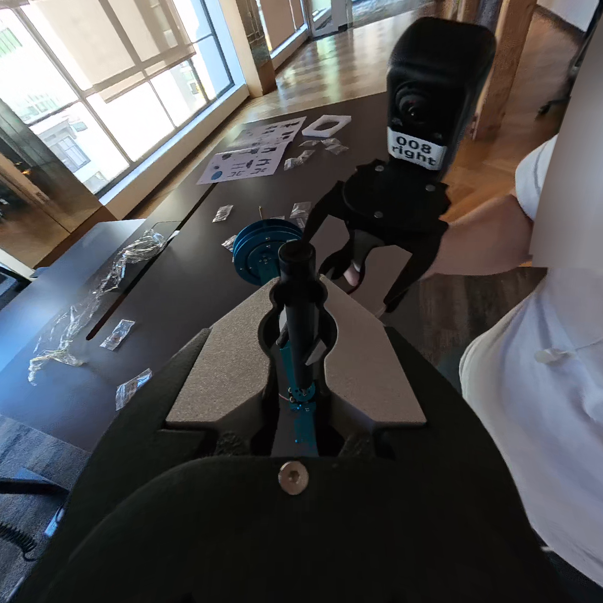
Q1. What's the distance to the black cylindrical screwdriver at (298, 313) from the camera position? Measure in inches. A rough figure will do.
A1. Depth: 5 inches.

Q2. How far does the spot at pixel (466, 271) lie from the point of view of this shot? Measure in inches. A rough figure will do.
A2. It's about 13 inches away.

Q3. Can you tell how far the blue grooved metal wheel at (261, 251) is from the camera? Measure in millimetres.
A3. Close to 381 millimetres.

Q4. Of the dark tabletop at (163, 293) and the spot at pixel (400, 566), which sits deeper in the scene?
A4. the dark tabletop at (163, 293)

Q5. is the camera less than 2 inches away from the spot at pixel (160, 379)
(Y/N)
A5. N

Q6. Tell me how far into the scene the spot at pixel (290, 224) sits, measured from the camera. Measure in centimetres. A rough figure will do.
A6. The spot at pixel (290, 224) sits about 38 centimetres away.

